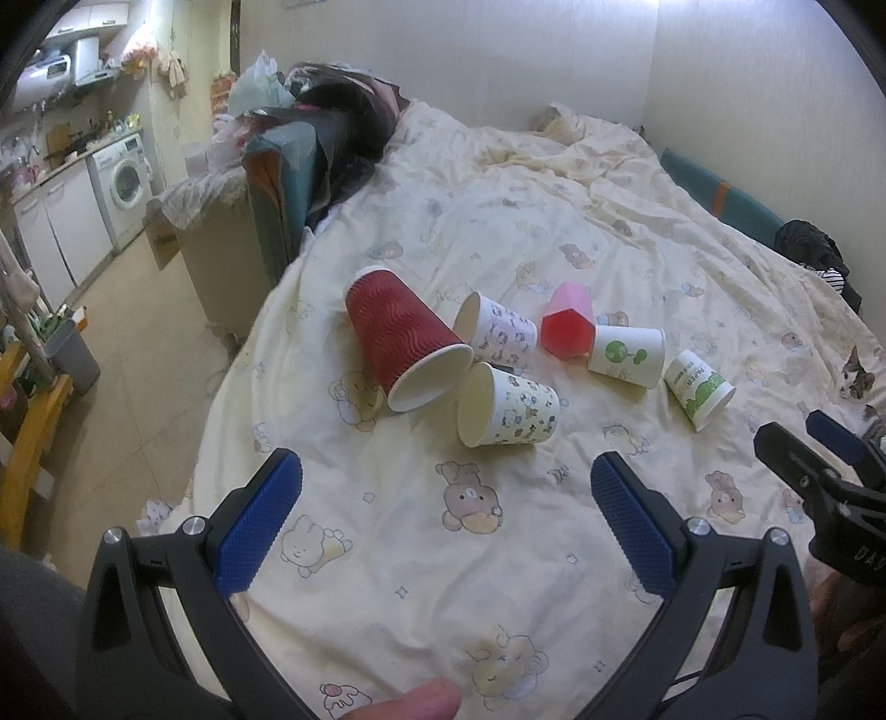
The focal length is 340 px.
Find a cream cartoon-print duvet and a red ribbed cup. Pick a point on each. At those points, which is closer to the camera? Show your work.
Cream cartoon-print duvet: pixel (374, 594), depth ≈ 18.7 cm
Red ribbed cup: pixel (416, 358), depth ≈ 26.3 cm
Depths: 18.7 < 26.3
Closer to the camera: cream cartoon-print duvet
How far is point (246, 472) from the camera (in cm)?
22.3
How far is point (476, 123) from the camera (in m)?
1.352
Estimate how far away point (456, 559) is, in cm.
21.5
